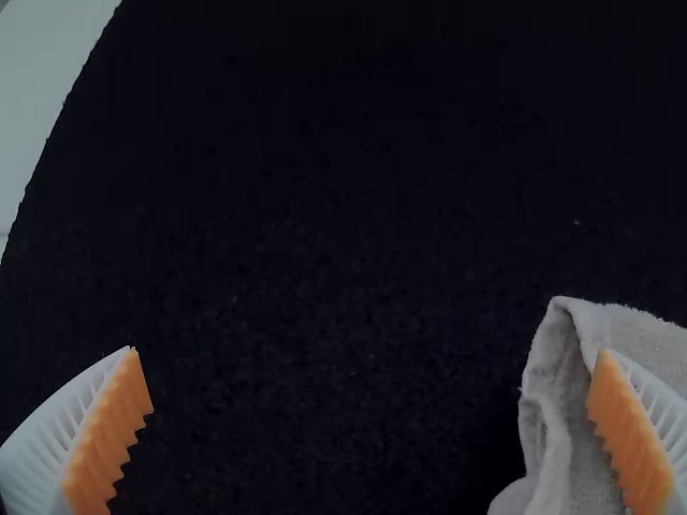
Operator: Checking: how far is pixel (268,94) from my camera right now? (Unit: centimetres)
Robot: ~34.0 cm.
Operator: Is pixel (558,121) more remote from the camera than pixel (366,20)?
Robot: Nope.
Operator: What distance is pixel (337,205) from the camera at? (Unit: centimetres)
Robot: ~29.5 cm.
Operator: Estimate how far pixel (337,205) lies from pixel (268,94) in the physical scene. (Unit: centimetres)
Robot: ~9.7 cm.
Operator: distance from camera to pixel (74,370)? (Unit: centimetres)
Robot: ~24.8 cm.
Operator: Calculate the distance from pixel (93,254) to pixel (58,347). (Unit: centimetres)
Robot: ~5.5 cm.
